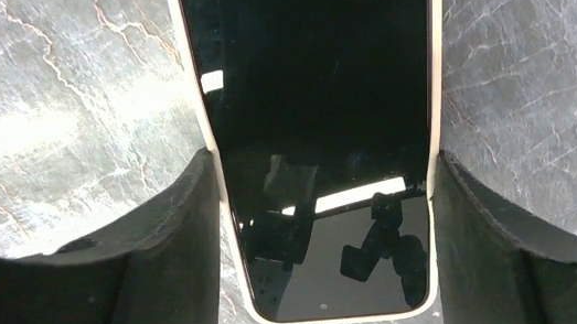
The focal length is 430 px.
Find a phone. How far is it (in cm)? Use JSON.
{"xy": [307, 17], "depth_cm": 12.6}
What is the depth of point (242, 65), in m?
0.132
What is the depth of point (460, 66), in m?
0.140
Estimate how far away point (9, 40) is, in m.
0.134
